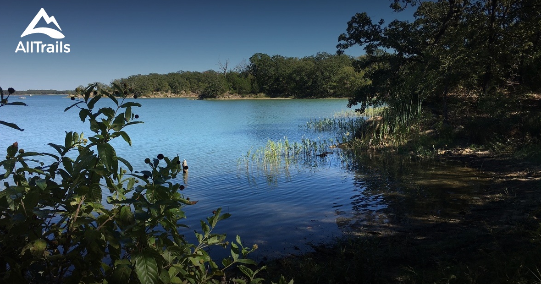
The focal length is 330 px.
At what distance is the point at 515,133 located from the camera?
13.0 m

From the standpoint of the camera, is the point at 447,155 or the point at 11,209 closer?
the point at 11,209

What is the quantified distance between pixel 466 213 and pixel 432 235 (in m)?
1.71

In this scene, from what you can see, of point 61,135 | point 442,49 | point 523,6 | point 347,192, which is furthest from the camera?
point 61,135

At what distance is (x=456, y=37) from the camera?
1572 centimetres

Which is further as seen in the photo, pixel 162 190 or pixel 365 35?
pixel 365 35

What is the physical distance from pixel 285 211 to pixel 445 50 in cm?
1282

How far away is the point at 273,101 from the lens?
3135 inches

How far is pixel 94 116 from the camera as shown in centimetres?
243

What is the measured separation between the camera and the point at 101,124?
240cm

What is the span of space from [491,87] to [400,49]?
5262 millimetres

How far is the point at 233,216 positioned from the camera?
8302mm

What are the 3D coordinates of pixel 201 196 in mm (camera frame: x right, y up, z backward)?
(-2142, -1691, -10249)

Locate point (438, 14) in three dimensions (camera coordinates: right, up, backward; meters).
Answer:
(10.31, 7.85, -20.50)

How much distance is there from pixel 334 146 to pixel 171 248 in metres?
16.5

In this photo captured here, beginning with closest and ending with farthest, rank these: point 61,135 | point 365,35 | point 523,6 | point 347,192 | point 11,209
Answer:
point 11,209, point 347,192, point 523,6, point 365,35, point 61,135

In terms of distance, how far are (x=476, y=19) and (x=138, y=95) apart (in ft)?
59.1

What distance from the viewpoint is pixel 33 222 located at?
224 cm

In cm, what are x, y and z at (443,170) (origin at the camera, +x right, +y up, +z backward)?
(594, -97, -1146)

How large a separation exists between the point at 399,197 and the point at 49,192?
828 centimetres

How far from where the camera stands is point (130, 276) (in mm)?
2287

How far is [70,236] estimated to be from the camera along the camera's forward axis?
254 centimetres
